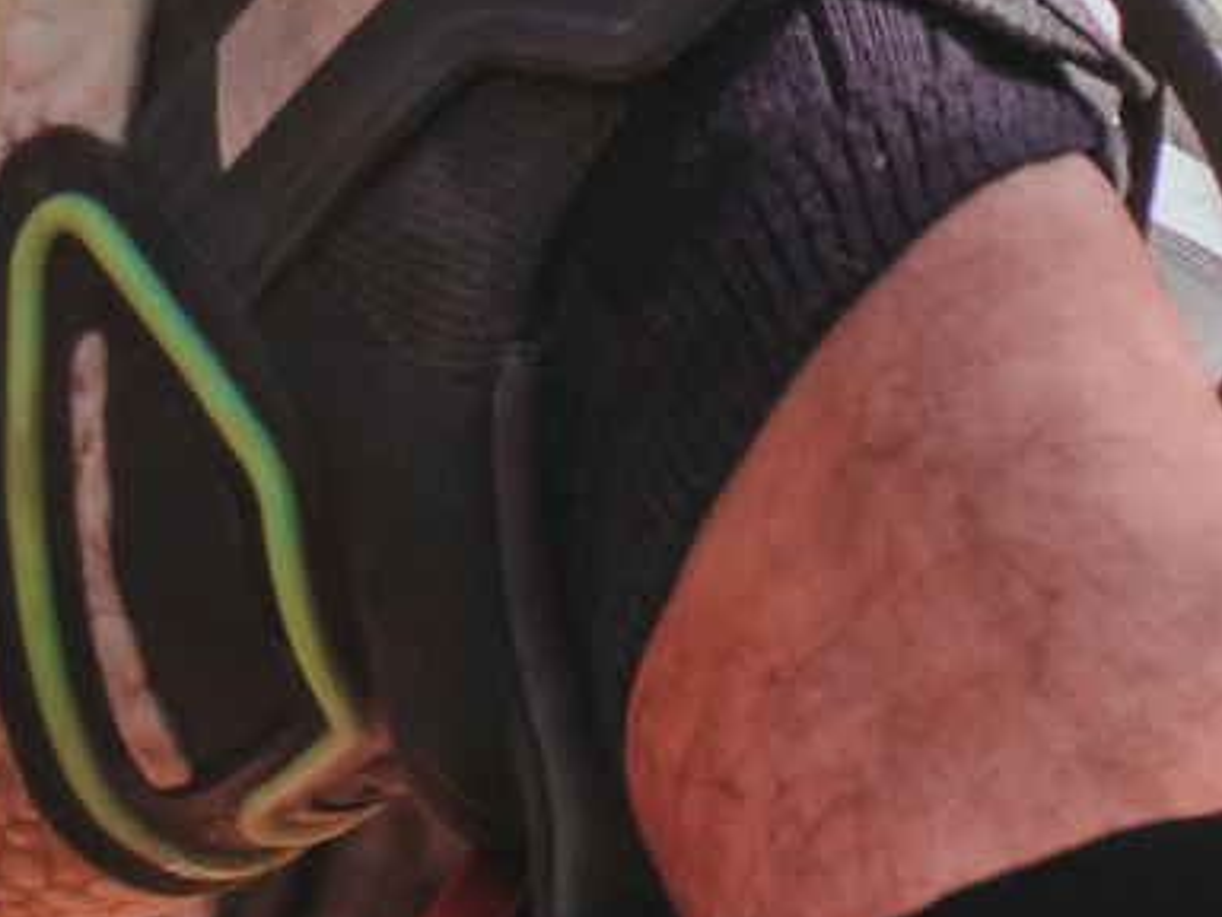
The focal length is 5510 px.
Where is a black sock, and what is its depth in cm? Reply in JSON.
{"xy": [746, 262], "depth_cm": 58.7}
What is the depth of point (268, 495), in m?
0.627
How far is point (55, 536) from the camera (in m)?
0.641
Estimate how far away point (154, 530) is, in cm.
63.6
